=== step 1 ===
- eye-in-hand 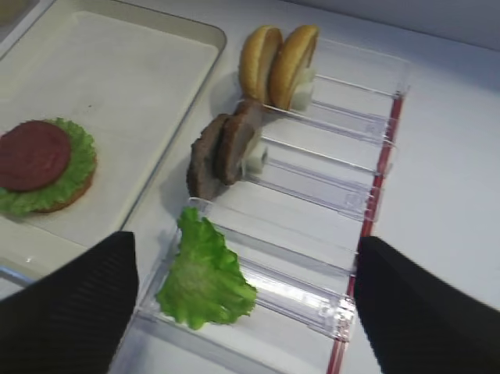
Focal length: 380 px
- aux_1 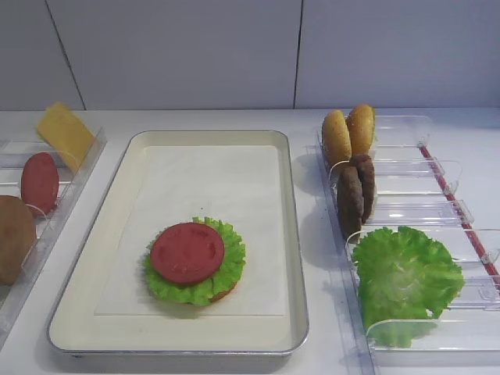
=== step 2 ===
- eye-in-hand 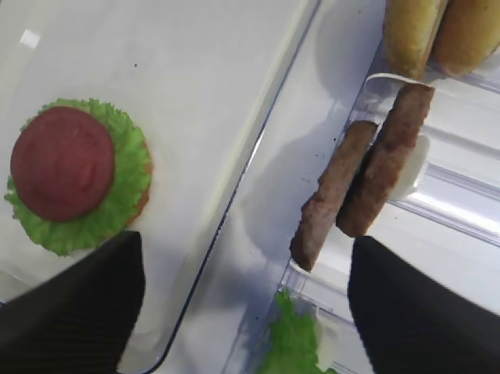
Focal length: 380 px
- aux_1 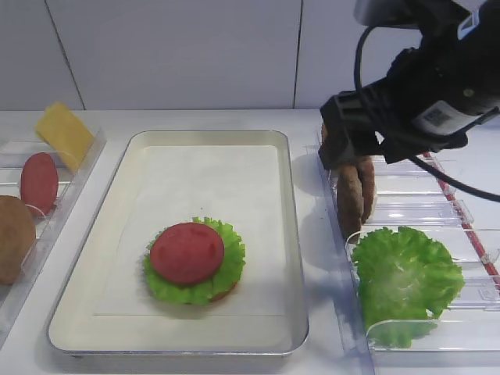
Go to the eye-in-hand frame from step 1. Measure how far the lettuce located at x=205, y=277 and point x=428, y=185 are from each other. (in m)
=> Best guess: 0.260 metres.
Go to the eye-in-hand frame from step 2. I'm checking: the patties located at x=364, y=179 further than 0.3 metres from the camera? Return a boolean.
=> false
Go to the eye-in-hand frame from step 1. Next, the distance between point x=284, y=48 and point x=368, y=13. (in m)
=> Straight line: 0.202 metres.
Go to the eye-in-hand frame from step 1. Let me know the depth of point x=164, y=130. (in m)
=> About 0.447 metres.
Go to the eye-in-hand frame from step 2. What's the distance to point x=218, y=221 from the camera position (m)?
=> Approximately 0.282 metres.
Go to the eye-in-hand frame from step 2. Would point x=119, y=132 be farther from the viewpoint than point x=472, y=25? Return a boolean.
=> true
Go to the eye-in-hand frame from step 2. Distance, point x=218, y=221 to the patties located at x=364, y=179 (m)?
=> approx 0.133 metres
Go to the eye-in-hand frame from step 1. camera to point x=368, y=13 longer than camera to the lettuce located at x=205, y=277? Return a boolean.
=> true
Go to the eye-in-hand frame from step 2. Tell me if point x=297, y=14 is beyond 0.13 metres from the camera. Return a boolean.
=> true
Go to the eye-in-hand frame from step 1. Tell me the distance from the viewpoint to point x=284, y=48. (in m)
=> It's roughly 0.394 metres from the lens.
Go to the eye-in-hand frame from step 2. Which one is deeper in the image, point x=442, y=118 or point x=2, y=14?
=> It's point x=2, y=14.
